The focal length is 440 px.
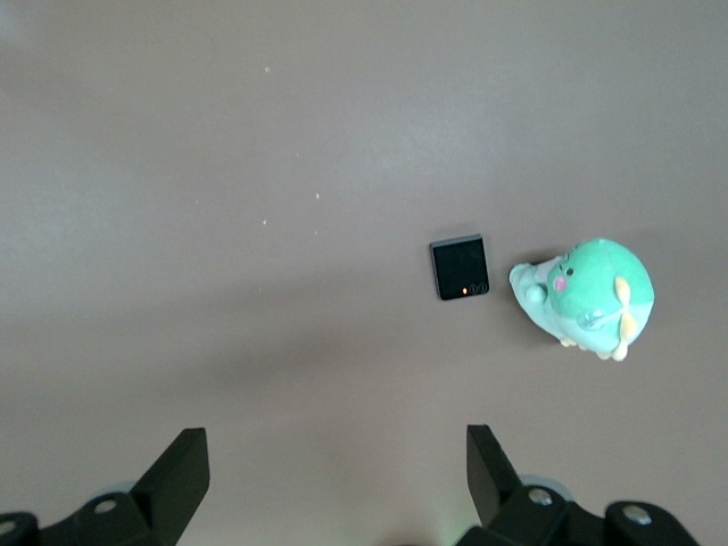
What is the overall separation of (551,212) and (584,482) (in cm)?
42.0

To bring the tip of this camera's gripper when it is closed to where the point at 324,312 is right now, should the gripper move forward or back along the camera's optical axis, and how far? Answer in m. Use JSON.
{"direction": "forward", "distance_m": 0.469}

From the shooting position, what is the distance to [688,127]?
58.5 cm

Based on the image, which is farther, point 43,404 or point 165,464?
point 43,404

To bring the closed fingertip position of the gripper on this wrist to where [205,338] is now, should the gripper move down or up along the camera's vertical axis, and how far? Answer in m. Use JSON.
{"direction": "down", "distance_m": 0.033}

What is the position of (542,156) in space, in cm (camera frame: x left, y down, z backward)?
(-23.8, -16.1, -59.5)

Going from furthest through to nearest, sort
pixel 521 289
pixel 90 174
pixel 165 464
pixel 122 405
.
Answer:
pixel 122 405
pixel 90 174
pixel 521 289
pixel 165 464

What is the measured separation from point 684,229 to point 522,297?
26.3cm

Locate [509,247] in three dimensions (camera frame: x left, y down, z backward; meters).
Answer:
(-0.199, -0.038, -0.615)

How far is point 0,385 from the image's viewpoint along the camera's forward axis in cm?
65.6

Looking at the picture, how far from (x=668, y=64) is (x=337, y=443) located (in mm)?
697

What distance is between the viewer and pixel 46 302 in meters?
0.634

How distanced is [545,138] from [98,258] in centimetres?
64.5

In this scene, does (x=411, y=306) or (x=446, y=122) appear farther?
(x=411, y=306)

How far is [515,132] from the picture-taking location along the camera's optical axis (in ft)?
1.936

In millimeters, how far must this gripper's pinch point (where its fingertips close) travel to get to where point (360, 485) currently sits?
577

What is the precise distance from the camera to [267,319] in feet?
2.084

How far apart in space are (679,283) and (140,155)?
2.545 feet

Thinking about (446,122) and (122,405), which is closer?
(446,122)

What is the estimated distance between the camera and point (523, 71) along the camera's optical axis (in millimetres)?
578

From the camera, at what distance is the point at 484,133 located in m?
0.591

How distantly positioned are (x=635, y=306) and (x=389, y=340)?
0.315 metres

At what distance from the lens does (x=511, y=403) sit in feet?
2.138

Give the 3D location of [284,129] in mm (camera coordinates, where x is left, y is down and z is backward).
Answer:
(111, -197, -593)

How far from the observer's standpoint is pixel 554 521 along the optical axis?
9.6 cm

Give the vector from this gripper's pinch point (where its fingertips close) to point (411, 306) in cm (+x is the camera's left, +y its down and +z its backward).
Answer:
(-7.4, -1.4, -46.6)

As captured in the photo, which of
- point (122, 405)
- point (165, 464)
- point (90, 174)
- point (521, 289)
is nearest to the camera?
point (165, 464)
